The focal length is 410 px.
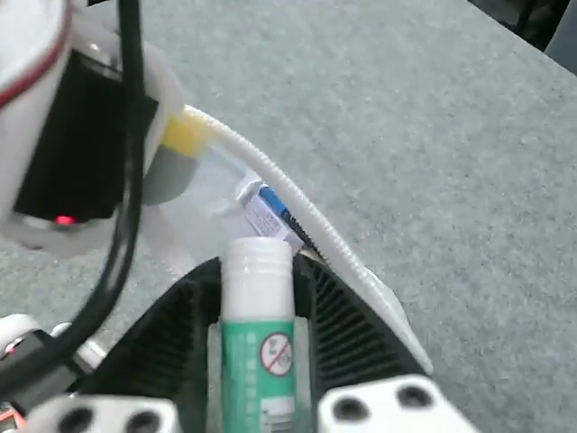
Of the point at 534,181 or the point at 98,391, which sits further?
the point at 534,181

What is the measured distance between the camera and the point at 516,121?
40.0cm

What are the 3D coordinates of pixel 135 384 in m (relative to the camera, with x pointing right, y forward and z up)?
(-0.029, 0.082, -0.034)

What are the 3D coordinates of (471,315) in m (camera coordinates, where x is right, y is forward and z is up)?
(0.137, 0.301, -0.076)

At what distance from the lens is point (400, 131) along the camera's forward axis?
391 millimetres

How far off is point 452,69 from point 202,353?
43.5 centimetres

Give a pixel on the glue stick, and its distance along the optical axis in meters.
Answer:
[256,342], 0.114 meters

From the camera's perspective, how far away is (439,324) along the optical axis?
0.973ft

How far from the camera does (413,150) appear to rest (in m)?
0.379

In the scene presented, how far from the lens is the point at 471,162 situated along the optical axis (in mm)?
373

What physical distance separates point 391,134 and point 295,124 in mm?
92

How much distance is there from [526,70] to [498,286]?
25.8cm

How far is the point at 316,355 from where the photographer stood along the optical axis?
9.4 cm

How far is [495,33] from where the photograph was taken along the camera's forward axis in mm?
466

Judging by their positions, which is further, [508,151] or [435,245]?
[508,151]

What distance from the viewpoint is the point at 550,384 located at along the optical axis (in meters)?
0.277

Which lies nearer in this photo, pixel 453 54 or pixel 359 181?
pixel 359 181

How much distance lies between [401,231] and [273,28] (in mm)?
278
